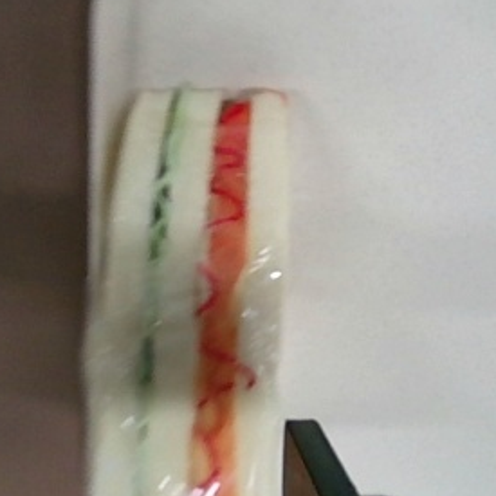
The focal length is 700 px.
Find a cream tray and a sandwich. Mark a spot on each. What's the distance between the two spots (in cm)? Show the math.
Cream tray: at (489, 213), depth ~ 23.2 cm
Sandwich: at (192, 358), depth ~ 18.6 cm
Difference in the image plane ~ 10.7 cm
Depth difference = 23.2 - 18.6 = 4.6 cm
Straight-line distance = sqrt(difference in the image plane**2 + depth difference**2) = sqrt(10.7**2 + 4.6**2) = 11.6 cm
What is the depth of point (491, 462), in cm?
28.3
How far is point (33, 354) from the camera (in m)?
0.28
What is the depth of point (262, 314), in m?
0.19
